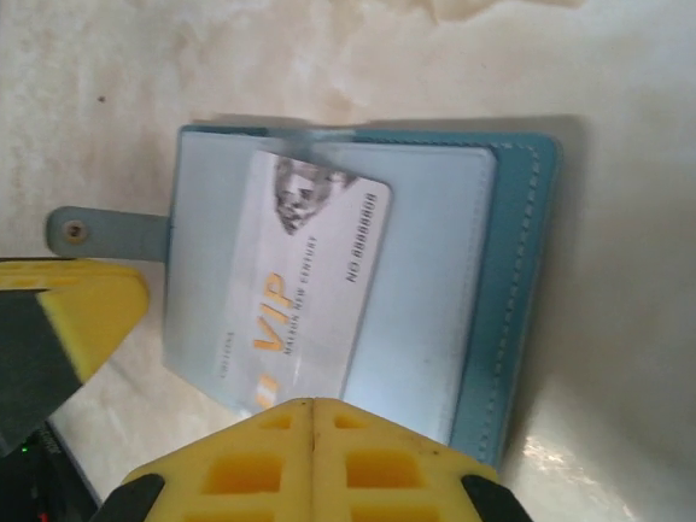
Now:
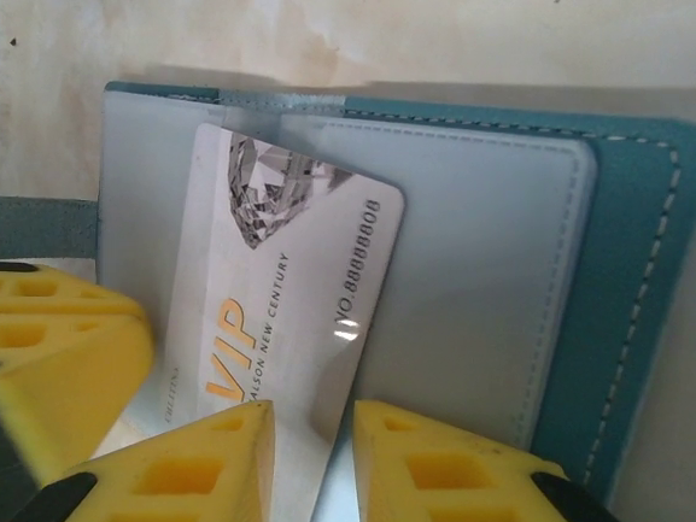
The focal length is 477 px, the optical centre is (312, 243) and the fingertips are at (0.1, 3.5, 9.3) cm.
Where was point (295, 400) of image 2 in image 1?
[319, 342]
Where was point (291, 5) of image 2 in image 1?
[319, 70]
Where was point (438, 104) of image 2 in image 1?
[413, 131]
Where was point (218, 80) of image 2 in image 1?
[267, 122]
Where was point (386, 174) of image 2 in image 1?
[380, 177]
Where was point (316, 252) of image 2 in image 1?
[334, 233]
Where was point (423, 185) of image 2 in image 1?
[403, 182]
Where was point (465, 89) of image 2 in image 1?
[432, 122]
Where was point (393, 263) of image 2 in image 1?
[386, 236]
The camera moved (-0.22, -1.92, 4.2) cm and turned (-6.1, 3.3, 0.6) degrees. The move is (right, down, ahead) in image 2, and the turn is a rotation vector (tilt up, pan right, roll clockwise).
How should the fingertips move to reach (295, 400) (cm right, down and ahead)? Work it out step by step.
Same point in image 1: (319, 342)
Lens distortion: small
With the camera's turn undone = (319, 342) rotated by (6.1, -3.3, -0.6) degrees = (292, 290)
Shift in y = 290 - 400 = -110 px
Pixels from centre = 290 - 243 = 47 px
Depth = (focal length × move down - pixels from centre × move ahead) / shift = (477 × (-1.92) - 47 × 4.2) / (-110) = (-915.84 - 197.4) / (-110) = -1113.24 / (-110) = 10.1 cm
Right of the camera = (x - centre x) × depth / focal length = (295 - 312) × 10.1 / 477 = -0.4 cm
Down from the camera = (y - centre y) × depth / focal length = (400 - 243) × 10.1 / 477 = 3.3 cm
From the fingertips = (right, down, depth) - fingertips = (-0.4, 3.3, 10.1) - (0.1, 3.5, 9.3) = (-0.5, -0.2, 0.8) cm
Is that point where the fingertips would close? maybe
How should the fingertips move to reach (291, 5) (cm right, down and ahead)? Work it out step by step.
Same point in image 1: (319, 70)
Lens distortion: small
With the camera's turn undone = (319, 70) rotated by (6.1, -3.3, -0.6) degrees = (289, 10)
Shift in y = 10 - 5 = 5 px, too small to triangulate
Depth by eye ≈ 10.6 cm
Right of the camera = (x - centre x) × depth / focal length = (291 - 312) × 10.6 / 477 = -0.5 cm
Down from the camera = (y - centre y) × depth / focal length = (5 - 243) × 10.6 / 477 = -5.3 cm
From the fingertips = (right, down, depth) - fingertips = (-0.5, -5.3, 10.6) - (0.1, 3.5, 9.3) = (-0.6, -8.8, 1.3) cm
Is that point where the fingertips would close? no
